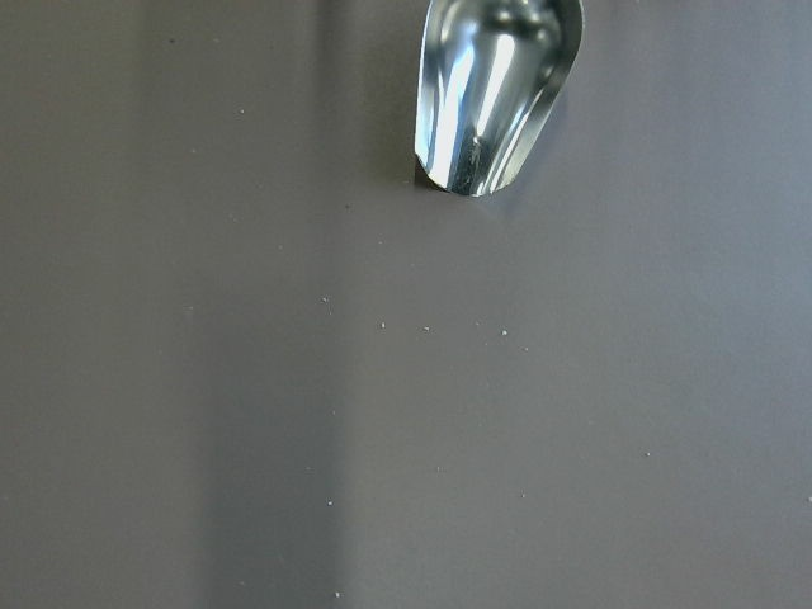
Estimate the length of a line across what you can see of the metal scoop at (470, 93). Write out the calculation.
Real size ≈ 8.6 cm
Edges: (418, 89), (554, 100)
Size in pixels = √((554 − 418)² + (100 − 89)²) = 136 px
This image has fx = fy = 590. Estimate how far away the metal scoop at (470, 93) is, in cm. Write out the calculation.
Depth = focal length × real size / size in pixels = 590 × 8.6 / 136 = 37.3 cm
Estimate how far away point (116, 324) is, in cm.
39.3
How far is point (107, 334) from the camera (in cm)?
39.3
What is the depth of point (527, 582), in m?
0.379
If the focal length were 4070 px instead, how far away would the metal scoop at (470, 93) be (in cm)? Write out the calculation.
Depth = focal length × real size / size in pixels = 4070 × 8.6 / 136 = 257.4 cm
